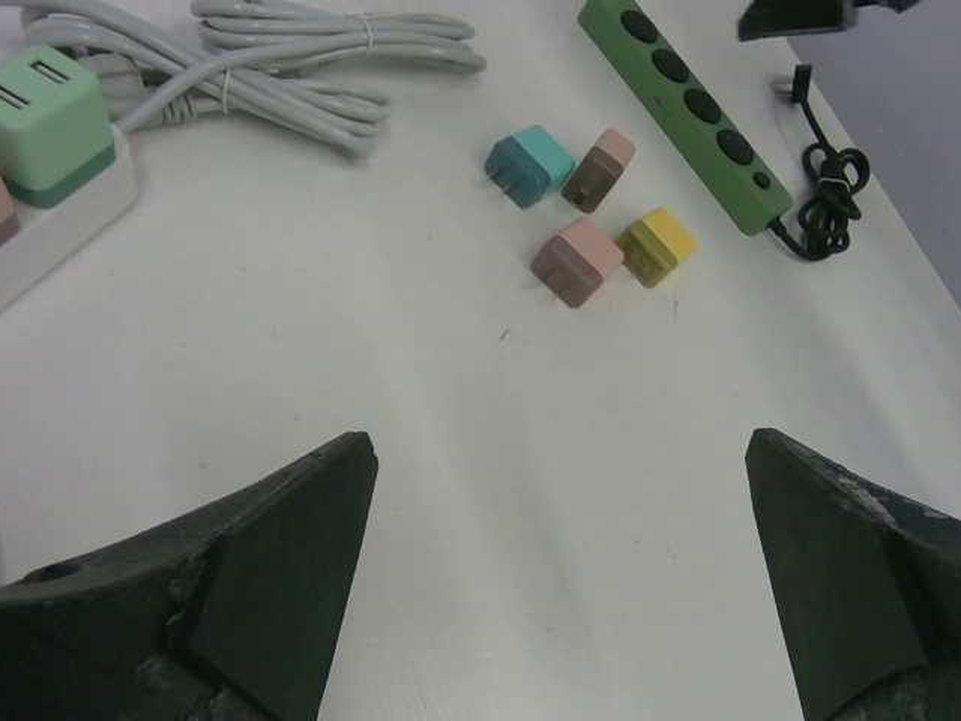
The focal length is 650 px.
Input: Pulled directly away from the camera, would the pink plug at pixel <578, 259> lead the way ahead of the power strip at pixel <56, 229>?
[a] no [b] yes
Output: b
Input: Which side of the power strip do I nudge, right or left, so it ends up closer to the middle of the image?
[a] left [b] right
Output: a
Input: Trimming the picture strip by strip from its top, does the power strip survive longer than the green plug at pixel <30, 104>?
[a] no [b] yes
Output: b
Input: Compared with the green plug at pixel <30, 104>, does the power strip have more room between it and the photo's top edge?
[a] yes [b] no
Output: a
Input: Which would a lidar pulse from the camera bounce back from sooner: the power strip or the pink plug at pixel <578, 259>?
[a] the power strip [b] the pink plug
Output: a
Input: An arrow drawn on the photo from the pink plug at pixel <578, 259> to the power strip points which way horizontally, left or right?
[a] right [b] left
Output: b
